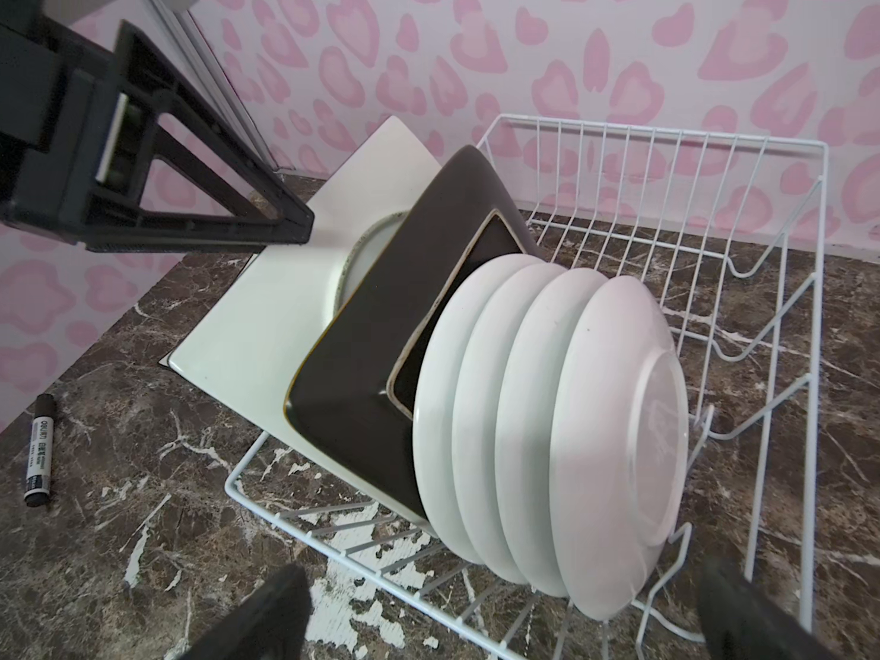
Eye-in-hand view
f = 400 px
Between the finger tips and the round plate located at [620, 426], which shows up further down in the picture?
the finger tips
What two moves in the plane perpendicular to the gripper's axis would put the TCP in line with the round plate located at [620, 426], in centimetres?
right: 6.3, down: 3.3
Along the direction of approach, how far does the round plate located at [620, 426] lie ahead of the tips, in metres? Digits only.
0.104
